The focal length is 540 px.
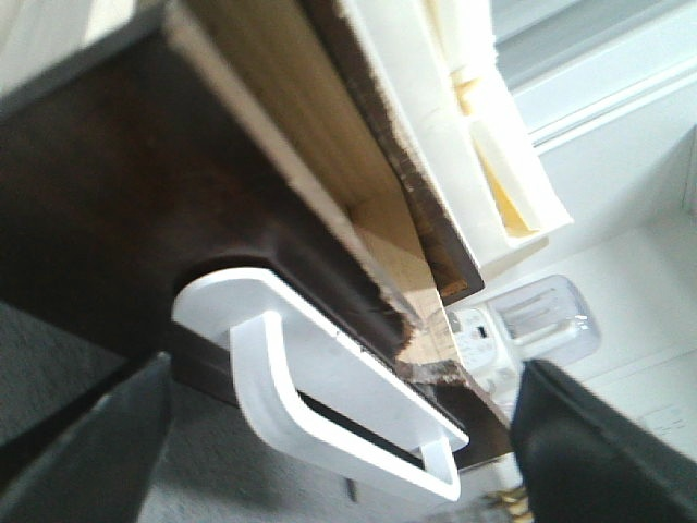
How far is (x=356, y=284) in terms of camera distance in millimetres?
170

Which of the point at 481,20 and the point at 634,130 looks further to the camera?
the point at 634,130

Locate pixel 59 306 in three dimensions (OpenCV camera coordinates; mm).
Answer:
(-76, 18, 143)

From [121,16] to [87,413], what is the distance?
0.231 ft

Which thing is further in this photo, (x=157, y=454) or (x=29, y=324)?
(x=29, y=324)

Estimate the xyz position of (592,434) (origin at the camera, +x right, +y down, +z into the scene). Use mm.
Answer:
(38, 30, 84)

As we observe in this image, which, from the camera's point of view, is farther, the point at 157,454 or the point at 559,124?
the point at 559,124

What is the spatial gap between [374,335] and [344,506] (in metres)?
0.397

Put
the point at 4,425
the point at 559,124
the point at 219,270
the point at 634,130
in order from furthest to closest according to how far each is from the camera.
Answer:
the point at 634,130, the point at 559,124, the point at 4,425, the point at 219,270

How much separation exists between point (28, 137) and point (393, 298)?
117mm

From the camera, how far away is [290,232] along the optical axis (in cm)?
14.3

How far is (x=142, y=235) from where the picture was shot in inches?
5.11

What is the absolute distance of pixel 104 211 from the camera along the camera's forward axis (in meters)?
0.121

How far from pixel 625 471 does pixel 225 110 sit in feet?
0.305

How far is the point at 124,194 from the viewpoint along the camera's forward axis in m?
0.119

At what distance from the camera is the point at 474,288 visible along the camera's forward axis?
0.417m

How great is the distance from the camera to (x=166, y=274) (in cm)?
14.2

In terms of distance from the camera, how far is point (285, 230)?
0.142 m

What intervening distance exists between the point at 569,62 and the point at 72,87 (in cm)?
84.3

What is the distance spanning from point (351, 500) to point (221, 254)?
18.81 inches

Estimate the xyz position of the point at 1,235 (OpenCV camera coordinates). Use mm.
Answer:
(-77, -1, 120)

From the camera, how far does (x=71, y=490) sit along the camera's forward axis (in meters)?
0.067

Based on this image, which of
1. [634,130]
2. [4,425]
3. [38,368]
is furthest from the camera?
[634,130]
